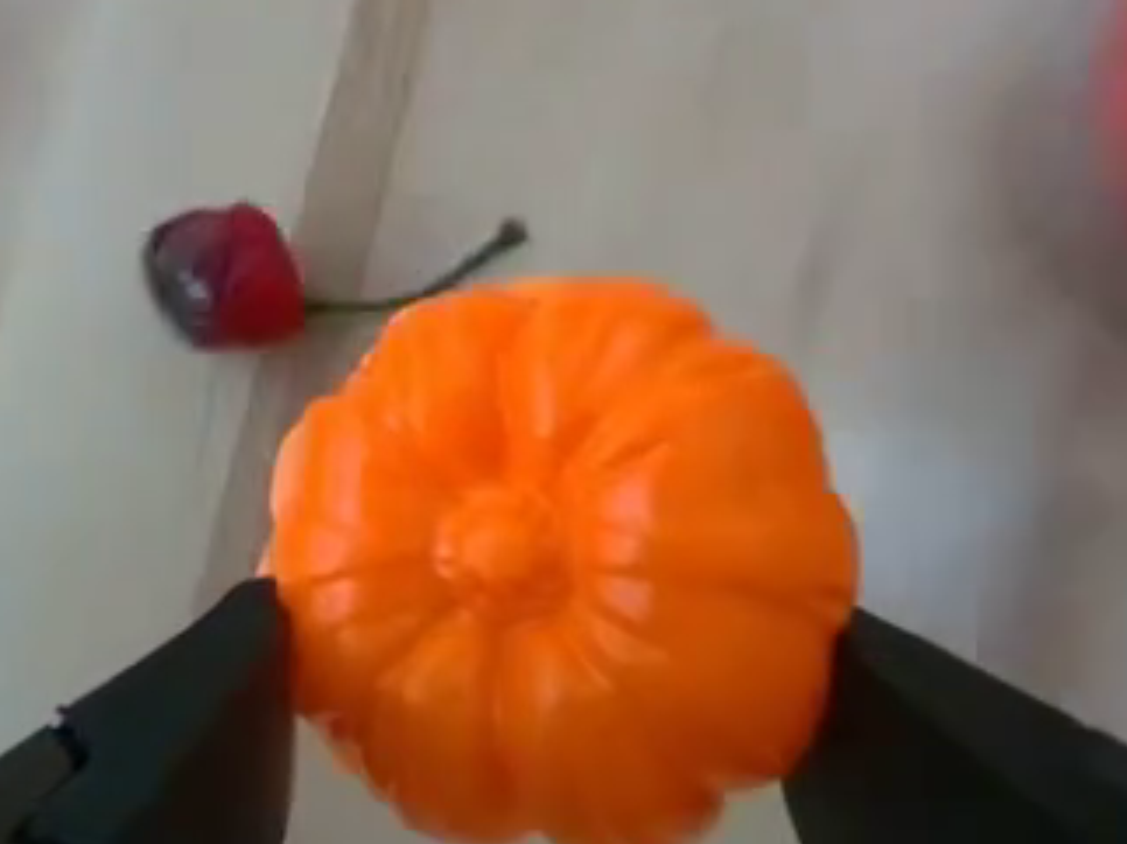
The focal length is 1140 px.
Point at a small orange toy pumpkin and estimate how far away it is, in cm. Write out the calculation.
Pixel: (561, 565)
Opposite edges: (270, 533), (856, 592)
Size in pixels = sqrt((856 - 270)^2 + (592 - 533)^2) = 589 px
Actual size ≈ 5.1 cm
Depth = focal length * actual size / size in pixels = 1140 * 5.1 / 589 = 9.9 cm
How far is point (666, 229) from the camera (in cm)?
16.4
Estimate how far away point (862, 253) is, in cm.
15.9
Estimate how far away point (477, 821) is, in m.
0.097
